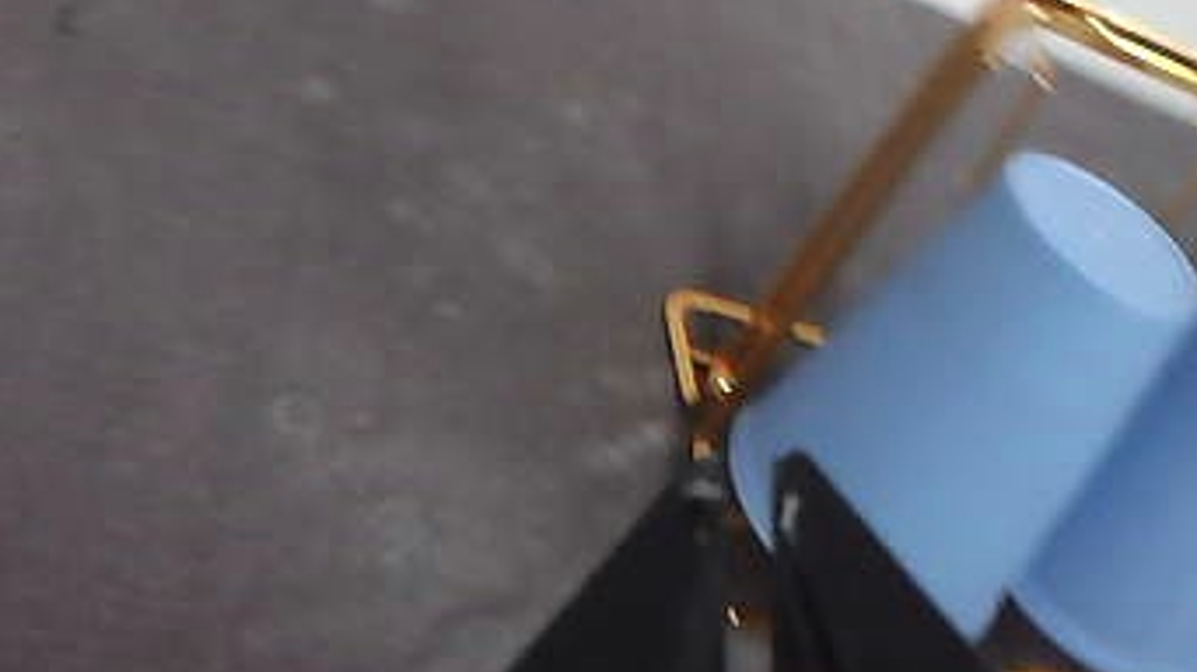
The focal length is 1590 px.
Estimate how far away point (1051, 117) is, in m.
0.795
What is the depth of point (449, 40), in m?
0.574
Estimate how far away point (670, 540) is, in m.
0.107
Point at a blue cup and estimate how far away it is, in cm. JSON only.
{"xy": [957, 404], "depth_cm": 36.9}
